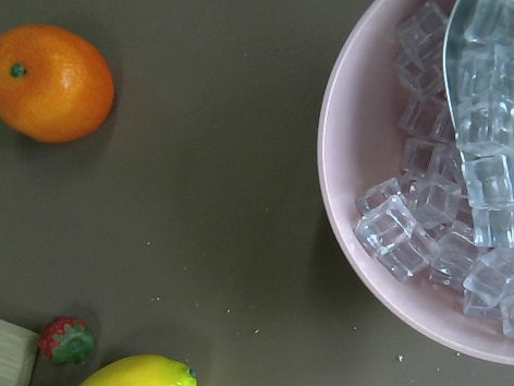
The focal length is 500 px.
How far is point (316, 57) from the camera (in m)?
0.334
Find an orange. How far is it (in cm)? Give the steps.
Location: (48, 83)
Endpoints: (23, 132), (72, 33)
Span in the image = √((72 − 23)² + (132 − 33)²) = 110 px
Actual span ≈ 6.9 cm
Distance from the camera = focal length × actual span / span in the image = 500 × 6.9 / 110 = 31.4 cm
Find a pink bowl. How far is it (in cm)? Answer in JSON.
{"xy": [359, 140], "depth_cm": 27.6}
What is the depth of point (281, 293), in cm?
34.2
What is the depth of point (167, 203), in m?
0.350
